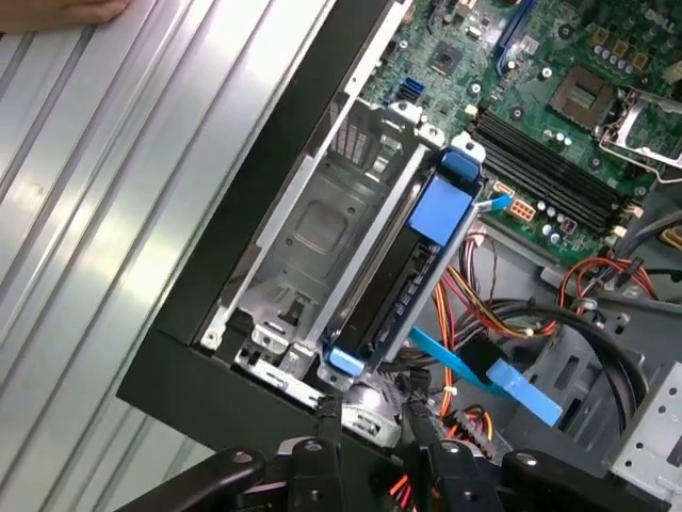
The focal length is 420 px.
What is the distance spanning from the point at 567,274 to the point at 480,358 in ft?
0.708

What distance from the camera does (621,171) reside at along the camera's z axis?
0.336m

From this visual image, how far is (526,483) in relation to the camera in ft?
0.331

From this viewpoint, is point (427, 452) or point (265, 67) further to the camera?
point (265, 67)

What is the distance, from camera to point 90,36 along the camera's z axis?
0.339 m

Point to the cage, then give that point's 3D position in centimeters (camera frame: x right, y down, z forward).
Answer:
(310, 234), at (-2.5, -2.2, 34.8)

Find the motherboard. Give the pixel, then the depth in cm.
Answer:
(554, 116), 33.3 cm

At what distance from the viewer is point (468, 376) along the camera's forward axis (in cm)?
23.2

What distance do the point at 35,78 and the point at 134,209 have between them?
131mm

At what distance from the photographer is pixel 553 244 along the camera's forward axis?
1.103 feet

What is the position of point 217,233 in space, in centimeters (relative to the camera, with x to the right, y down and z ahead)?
(-5.2, -1.2, 17.7)

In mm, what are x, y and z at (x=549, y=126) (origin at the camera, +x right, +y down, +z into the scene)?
(166, -107, 333)

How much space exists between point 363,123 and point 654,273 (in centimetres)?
29.3

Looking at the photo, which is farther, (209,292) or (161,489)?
(209,292)

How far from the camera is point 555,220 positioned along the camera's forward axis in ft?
1.099

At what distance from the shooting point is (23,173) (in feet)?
1.122

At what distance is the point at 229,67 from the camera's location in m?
0.343

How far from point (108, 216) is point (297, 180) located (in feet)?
0.786

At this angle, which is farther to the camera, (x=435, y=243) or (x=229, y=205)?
(x=435, y=243)
